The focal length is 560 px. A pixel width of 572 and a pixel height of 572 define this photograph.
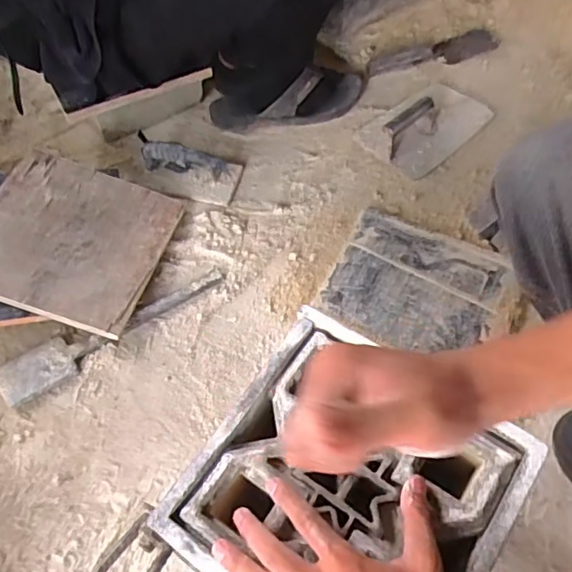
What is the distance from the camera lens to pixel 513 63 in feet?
3.430

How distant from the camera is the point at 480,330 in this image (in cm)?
75.2

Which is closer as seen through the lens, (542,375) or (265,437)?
(542,375)

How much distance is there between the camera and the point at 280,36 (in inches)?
29.87

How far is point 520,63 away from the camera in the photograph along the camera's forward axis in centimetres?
104.3

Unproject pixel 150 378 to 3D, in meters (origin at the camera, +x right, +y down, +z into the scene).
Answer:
(-0.178, 0.122, 0.737)

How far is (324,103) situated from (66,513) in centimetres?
73.5

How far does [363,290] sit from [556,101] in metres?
0.562

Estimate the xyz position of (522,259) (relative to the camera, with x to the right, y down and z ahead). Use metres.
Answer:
(0.178, -0.020, 0.421)

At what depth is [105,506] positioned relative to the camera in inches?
25.85

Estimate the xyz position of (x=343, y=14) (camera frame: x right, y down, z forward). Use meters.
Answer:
(0.108, -0.513, 1.059)

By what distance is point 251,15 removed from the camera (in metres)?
0.693

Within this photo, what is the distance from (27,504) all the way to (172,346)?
252mm

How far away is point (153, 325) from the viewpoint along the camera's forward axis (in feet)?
2.555

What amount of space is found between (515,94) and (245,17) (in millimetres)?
560

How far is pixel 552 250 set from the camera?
39.5cm

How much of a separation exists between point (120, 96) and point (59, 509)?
576 mm

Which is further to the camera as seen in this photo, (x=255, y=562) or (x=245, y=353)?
(x=245, y=353)

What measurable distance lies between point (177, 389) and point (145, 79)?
1.473 feet

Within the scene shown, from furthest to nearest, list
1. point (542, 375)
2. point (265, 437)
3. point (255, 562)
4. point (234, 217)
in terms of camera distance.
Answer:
1. point (234, 217)
2. point (265, 437)
3. point (255, 562)
4. point (542, 375)

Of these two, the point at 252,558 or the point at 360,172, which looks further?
the point at 360,172

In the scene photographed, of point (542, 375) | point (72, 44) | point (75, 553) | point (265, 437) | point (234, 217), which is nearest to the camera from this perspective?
point (542, 375)

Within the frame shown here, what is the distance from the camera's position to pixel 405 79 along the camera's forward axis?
1029 mm
